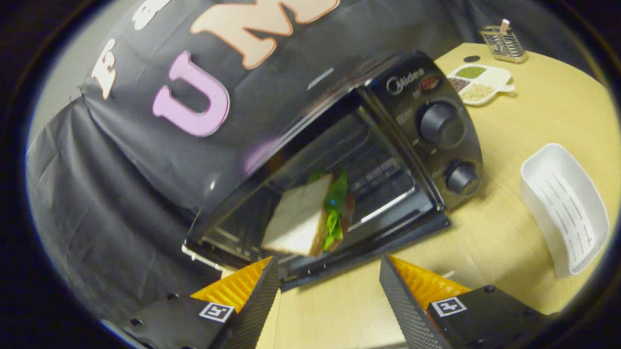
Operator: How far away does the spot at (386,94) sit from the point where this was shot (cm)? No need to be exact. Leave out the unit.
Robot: 12
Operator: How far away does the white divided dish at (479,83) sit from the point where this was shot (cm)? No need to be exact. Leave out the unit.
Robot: 26
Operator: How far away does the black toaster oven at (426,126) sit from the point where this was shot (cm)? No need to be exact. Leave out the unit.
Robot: 13
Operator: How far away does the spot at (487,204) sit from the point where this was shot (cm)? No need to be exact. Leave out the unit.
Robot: 17
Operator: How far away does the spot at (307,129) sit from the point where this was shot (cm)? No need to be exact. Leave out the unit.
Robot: 14
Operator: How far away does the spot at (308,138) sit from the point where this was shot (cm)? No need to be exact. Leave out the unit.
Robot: 14
